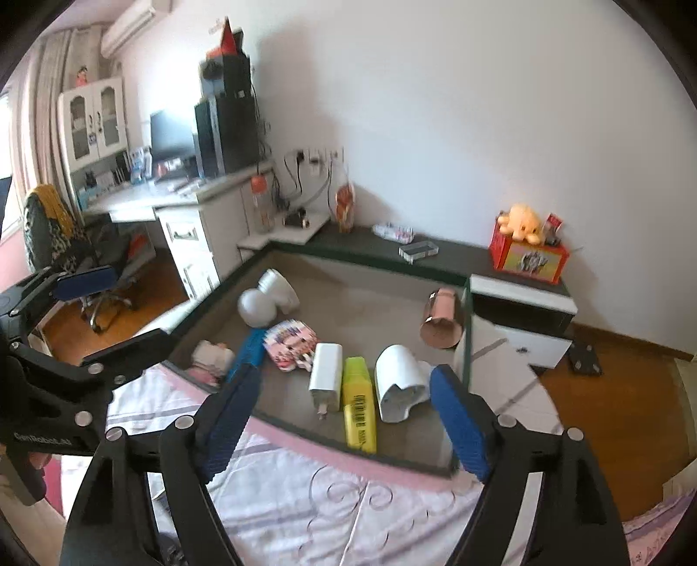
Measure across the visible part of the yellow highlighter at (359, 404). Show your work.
Actual size ≈ 2.6 cm
Edges: (343, 406), (374, 404)
Size in the image = √((374 − 343)² + (406 − 404)²) = 31 px
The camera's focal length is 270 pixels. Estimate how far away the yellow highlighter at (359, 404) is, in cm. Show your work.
Distance from the camera = focal length × actual size / size in the image = 270 × 2.6 / 31 = 22.6 cm
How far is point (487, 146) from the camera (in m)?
0.861
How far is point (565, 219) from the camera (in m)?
0.887
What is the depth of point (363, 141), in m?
1.026
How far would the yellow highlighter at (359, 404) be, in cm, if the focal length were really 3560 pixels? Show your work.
Distance from the camera = focal length × actual size / size in the image = 3560 × 2.6 / 31 = 298.6 cm
